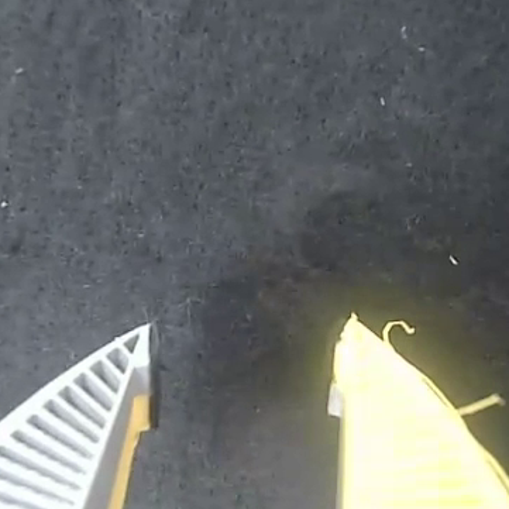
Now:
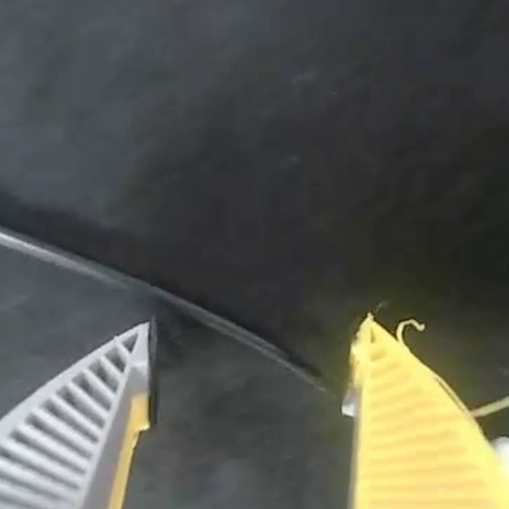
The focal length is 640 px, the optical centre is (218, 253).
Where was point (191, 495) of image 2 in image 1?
[222, 440]
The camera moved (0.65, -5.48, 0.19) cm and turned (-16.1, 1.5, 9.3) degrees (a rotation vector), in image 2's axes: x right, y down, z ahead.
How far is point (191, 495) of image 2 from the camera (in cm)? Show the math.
Same point in image 1: (222, 440)
Lens distortion: small
Corrected for the turn = (222, 440) rotated by (16.1, -1.5, -9.3) degrees = (220, 254)
Shift in y = 254 - 495 = -241 px
Pixels from centre = 254 - 253 = 1 px
Depth = (focal length * move down - pixels from centre * move ahead) / shift = (640 * (-5.48) - 1 * 0.19) / (-241) = (-3507.2 - 0.19) / (-241) = -3507.39 / (-241) = 14.6 cm
